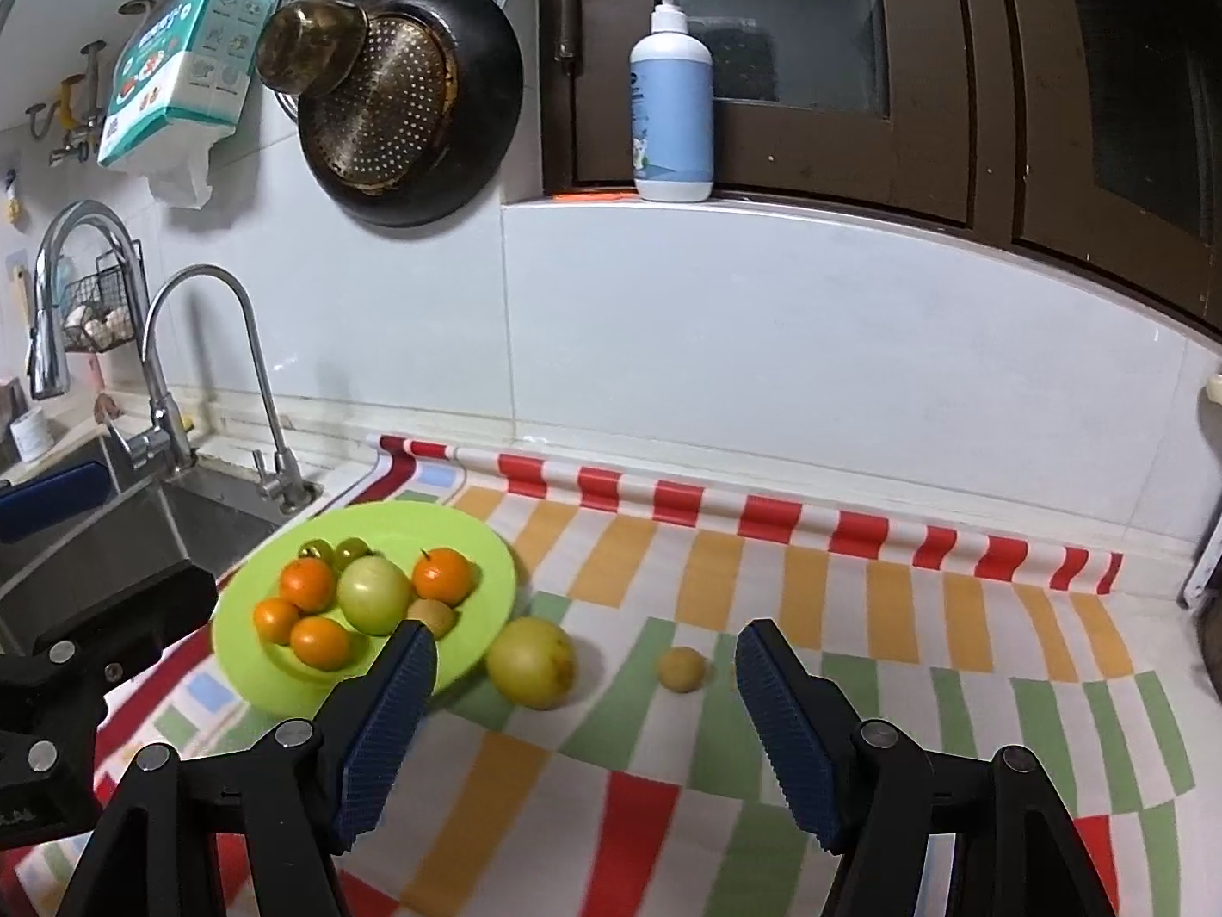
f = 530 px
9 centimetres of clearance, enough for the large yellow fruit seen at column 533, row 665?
Yes.

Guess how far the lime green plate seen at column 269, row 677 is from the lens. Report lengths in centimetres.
27 centimetres, roughly.

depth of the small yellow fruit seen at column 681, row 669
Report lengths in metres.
It's roughly 0.28 metres from the lens.

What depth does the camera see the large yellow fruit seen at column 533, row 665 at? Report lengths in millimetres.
Approximately 260 millimetres.

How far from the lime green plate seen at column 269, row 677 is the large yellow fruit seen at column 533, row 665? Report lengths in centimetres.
Estimated: 17 centimetres.

